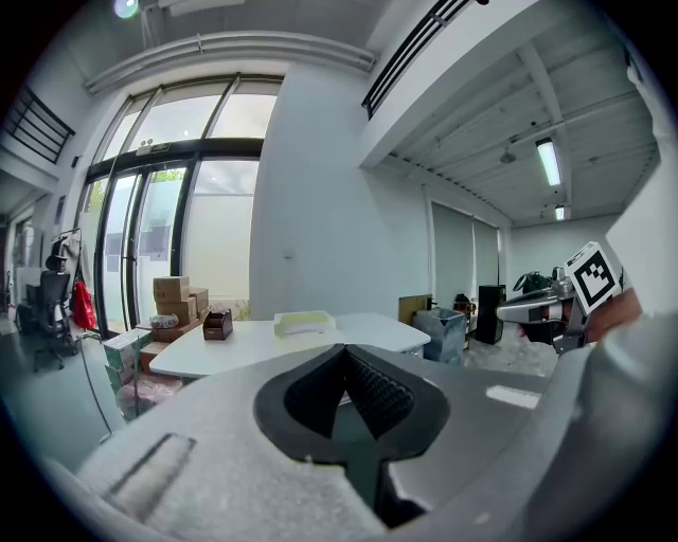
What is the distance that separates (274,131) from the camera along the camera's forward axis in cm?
146.1

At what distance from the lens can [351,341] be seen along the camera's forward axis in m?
0.68

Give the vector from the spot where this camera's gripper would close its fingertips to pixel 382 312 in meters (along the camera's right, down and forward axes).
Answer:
(0.498, 0.494, 1.739)

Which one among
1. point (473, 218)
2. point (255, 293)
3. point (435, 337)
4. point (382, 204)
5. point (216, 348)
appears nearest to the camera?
point (216, 348)

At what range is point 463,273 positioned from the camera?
272.6cm

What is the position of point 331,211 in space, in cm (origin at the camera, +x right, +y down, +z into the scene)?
(-10.6, -60.9, 166.6)

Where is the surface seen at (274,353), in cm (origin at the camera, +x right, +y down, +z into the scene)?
(-25.2, 32.8, 54.2)

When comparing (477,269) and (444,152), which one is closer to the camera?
(444,152)

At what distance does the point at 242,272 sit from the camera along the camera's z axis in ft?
5.36

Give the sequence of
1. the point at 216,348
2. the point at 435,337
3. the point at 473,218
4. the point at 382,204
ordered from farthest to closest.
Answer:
1. the point at 473,218
2. the point at 382,204
3. the point at 435,337
4. the point at 216,348

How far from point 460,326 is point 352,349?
2.16 meters

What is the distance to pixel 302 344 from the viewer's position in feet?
2.07

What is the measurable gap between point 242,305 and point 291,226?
1.06 m

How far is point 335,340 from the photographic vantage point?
2.225 feet

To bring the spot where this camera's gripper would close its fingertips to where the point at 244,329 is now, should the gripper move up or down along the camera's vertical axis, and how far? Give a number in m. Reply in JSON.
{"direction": "down", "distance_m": 0.284}

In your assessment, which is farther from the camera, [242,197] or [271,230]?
[242,197]

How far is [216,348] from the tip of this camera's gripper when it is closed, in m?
0.71

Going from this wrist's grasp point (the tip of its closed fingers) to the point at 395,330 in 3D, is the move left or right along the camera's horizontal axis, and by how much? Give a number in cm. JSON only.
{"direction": "right", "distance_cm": 27.9}

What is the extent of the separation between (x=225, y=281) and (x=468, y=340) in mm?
3993

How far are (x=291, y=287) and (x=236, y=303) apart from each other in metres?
0.74

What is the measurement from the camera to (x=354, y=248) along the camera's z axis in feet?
5.71

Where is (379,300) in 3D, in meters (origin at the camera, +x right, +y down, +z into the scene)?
(0.459, 0.386, 1.835)

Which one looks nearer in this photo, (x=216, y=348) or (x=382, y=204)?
(x=216, y=348)

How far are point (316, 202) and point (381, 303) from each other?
136.5 centimetres

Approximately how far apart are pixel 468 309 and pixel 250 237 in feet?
11.55

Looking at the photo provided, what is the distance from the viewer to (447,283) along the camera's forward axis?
251.8 cm

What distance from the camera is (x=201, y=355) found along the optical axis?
0.45m
